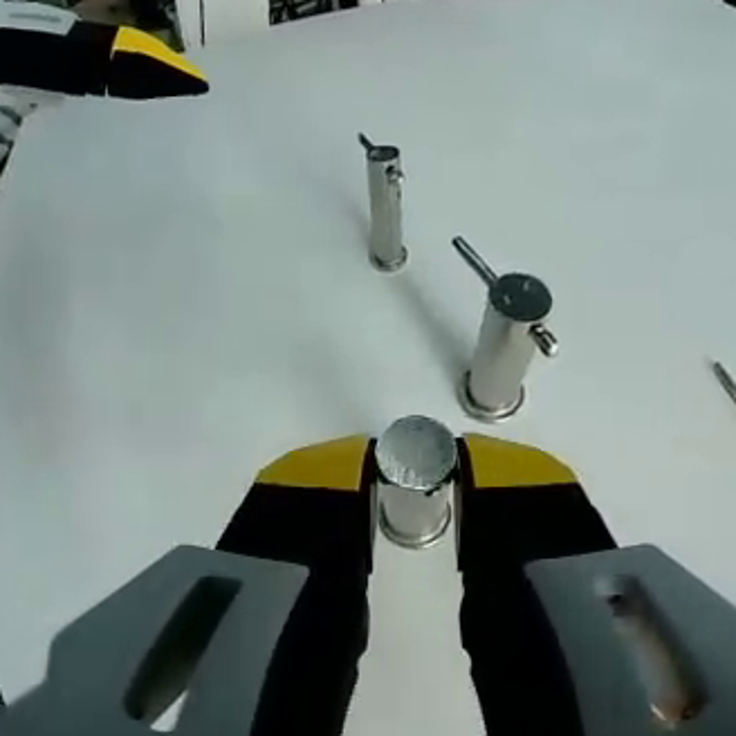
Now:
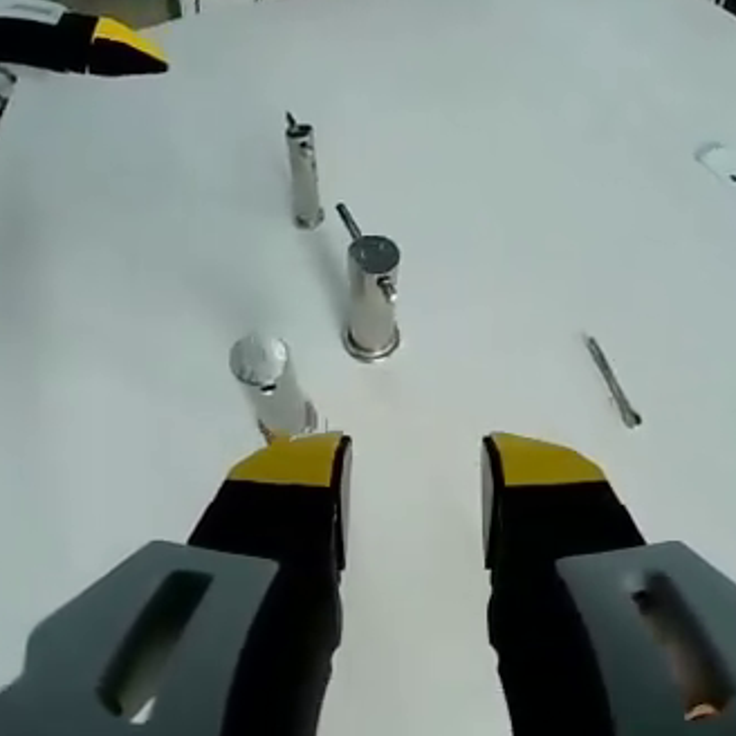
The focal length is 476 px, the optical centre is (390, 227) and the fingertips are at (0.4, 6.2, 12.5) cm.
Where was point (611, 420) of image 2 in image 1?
out of view
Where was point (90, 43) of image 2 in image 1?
[110, 58]
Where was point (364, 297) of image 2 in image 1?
[505, 350]
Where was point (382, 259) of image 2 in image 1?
[530, 302]
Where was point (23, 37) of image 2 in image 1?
[27, 52]
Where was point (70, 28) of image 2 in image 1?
[84, 39]
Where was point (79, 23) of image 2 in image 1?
[94, 33]
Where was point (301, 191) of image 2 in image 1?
[382, 226]
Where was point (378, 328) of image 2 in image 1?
[508, 384]
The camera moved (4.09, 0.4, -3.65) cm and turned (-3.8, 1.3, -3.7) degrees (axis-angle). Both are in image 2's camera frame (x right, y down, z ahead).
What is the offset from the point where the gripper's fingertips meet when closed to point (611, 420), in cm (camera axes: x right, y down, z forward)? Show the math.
Same point in image 1: out of view, so can't triangulate
Depth ≈ 19.2 cm
Right of the camera ≈ 10.3 cm
Down from the camera ≈ 9.0 cm
From the fingertips = (right, down, depth) - fingertips = (10.3, 9.0, 19.2) - (0.4, 6.2, 12.5) = (9.9, 2.8, 6.7) cm
Between the fingers? no
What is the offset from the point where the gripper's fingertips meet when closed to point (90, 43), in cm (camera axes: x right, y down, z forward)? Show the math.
Same point in image 1: (110, 58)
Lens distortion: too large to triangulate
Depth ≈ 19.4 cm
Right of the camera ≈ -15.3 cm
Down from the camera ≈ -9.4 cm
From the fingertips = (right, down, depth) - fingertips = (-15.3, -9.4, 19.4) - (0.4, 6.2, 12.5) = (-15.7, -15.6, 6.9) cm
Between the fingers? no
